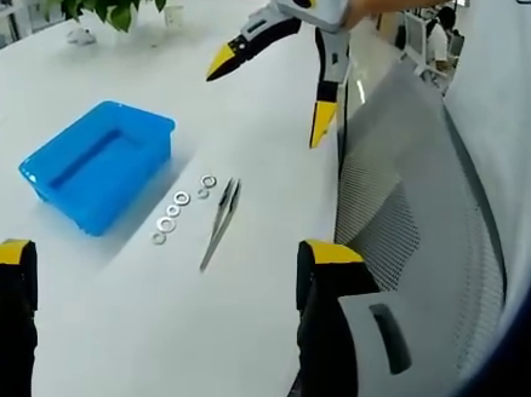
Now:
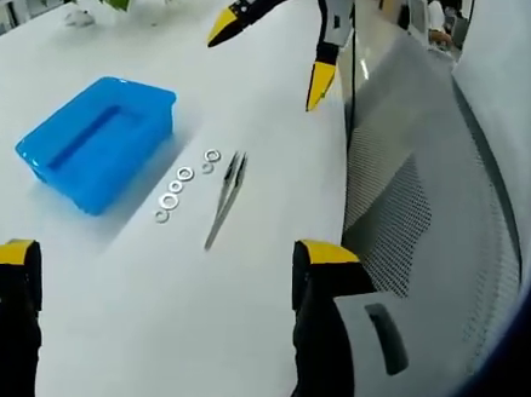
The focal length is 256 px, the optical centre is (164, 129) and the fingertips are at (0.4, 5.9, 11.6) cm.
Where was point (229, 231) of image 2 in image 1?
[224, 253]
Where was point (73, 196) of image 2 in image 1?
[74, 217]
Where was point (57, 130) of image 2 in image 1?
[60, 151]
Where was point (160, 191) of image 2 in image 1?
[158, 215]
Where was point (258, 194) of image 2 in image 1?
[253, 219]
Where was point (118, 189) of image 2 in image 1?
[117, 211]
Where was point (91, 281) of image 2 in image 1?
[90, 296]
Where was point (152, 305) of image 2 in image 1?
[149, 320]
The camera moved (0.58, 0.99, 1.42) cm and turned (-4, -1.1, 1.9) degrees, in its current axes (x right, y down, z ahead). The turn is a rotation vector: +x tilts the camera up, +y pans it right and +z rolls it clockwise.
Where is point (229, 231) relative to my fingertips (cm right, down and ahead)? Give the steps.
Match in image 1: (224, 253)
Lens distortion: too large to triangulate
Estimated depth ≈ 22.2 cm
Right of the camera ≈ 6.1 cm
Down from the camera ≈ 9.7 cm
From the fingertips = (right, down, depth) - fingertips = (6.1, 9.7, 22.2) - (0.4, 5.9, 11.6) = (5.7, 3.8, 10.6) cm
Would closing now pinch that exact spot? no
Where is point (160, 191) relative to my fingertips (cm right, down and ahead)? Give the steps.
Match in image 1: (158, 215)
Lens distortion: small
Without the rotation = (158, 215) rotated by (4, 1.1, -1.9) degrees = (165, 196)
Shift in x = 165 - 160 = 5 px, too small to triangulate
Estimated depth ≈ 26.6 cm
Right of the camera ≈ -0.5 cm
Down from the camera ≈ 6.7 cm
From the fingertips = (right, down, depth) - fingertips = (-0.5, 6.7, 26.6) - (0.4, 5.9, 11.6) = (-0.9, 0.8, 15.0) cm
Would closing now pinch that exact spot? no
